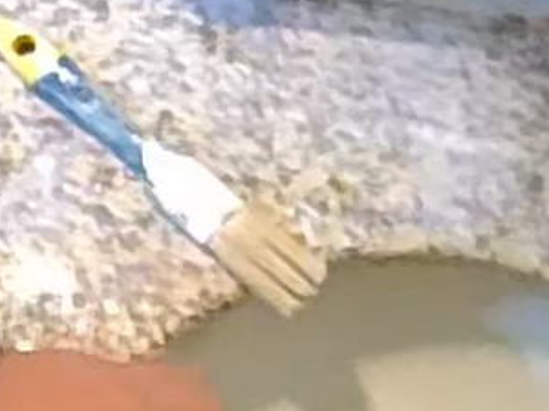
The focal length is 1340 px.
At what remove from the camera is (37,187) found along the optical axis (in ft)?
1.775

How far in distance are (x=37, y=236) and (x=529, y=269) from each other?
0.195 meters

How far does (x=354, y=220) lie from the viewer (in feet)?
1.753

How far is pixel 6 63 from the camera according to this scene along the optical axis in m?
0.557

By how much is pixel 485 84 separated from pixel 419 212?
6.3 centimetres

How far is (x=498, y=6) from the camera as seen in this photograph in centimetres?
57.4

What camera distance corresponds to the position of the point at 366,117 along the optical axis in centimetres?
55.2

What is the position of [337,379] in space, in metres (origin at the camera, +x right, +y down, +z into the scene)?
(0.028, 0.077, 0.595)

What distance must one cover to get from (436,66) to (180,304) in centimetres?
14.6

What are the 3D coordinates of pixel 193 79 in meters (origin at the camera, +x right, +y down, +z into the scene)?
(-0.033, -0.052, 0.558)

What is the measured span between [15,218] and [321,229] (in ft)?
0.398

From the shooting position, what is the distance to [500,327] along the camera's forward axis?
57.4 centimetres

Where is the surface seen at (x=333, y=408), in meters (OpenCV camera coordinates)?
(0.027, 0.091, 0.601)

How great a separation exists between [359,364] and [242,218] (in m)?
0.109

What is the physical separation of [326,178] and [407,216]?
0.036m

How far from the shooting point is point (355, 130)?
0.549 metres

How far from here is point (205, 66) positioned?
558 mm

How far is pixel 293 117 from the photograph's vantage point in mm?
551
